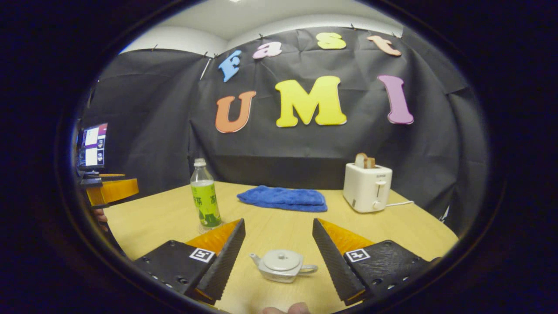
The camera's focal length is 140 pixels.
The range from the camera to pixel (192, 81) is 81.8 cm.
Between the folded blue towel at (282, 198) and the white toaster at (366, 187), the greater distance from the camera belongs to the folded blue towel.
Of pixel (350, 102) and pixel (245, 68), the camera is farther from pixel (245, 68).
